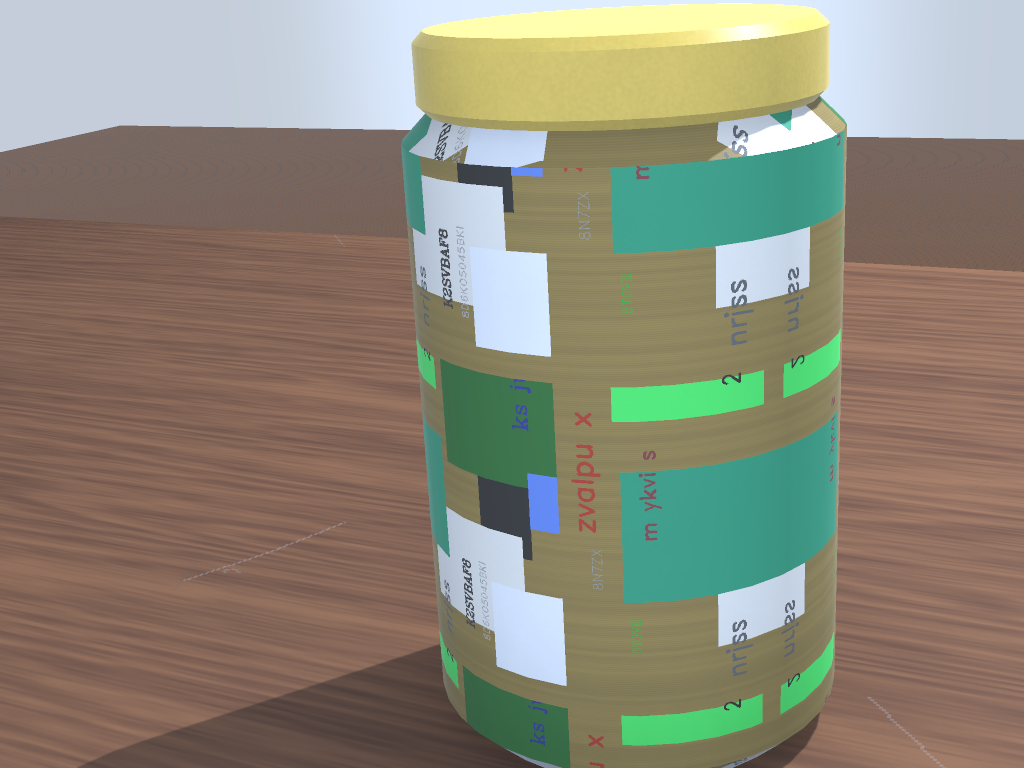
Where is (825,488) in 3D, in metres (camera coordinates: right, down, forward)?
(0.059, 0.020, 0.258)

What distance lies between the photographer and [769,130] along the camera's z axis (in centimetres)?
22.8

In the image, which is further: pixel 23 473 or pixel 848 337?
pixel 848 337

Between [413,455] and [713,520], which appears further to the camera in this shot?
[413,455]

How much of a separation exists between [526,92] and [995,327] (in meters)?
0.356

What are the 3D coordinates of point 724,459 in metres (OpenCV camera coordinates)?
(0.037, 0.013, 0.238)

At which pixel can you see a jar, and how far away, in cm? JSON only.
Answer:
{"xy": [631, 375], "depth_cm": 23.1}

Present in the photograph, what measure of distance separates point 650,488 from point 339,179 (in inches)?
177.68

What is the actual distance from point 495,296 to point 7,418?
0.310 meters

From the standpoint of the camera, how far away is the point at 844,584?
1.100 feet

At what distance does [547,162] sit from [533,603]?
81mm

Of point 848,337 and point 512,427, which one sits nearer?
point 512,427

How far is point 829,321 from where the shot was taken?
24.8cm

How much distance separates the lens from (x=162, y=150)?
5521 millimetres

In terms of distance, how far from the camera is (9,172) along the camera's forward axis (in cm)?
519.1

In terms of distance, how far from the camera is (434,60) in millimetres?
236

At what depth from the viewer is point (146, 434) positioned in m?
0.465

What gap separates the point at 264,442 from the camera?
451 mm
